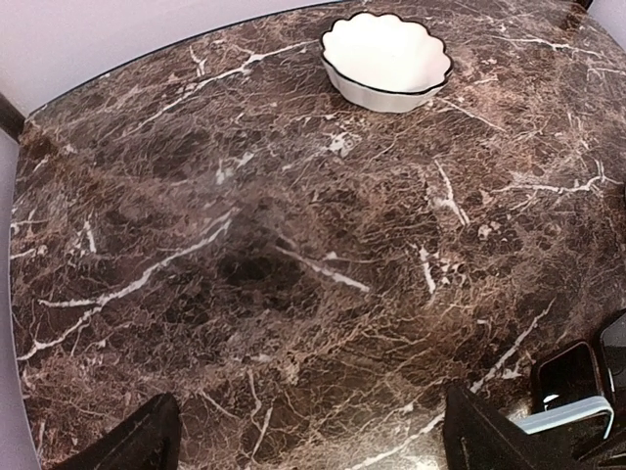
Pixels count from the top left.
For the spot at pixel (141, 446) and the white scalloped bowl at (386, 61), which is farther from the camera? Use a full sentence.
Measured from the camera, the farther of the spot at pixel (141, 446) and the white scalloped bowl at (386, 61) is the white scalloped bowl at (386, 61).
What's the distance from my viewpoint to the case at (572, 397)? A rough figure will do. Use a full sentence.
The camera sees the case at (572, 397) at a depth of 211 millimeters.
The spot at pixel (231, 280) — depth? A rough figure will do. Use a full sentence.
The spot at pixel (231, 280) lies at roughly 272 millimeters from the camera.
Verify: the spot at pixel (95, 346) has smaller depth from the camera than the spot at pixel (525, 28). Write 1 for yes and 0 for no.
1
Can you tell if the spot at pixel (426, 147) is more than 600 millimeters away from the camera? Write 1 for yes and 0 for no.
0
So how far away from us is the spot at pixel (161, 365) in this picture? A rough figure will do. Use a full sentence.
From the lens, the spot at pixel (161, 365) is about 249 millimeters away.
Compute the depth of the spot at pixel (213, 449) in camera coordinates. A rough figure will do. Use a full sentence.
The picture puts the spot at pixel (213, 449) at a depth of 224 millimeters.
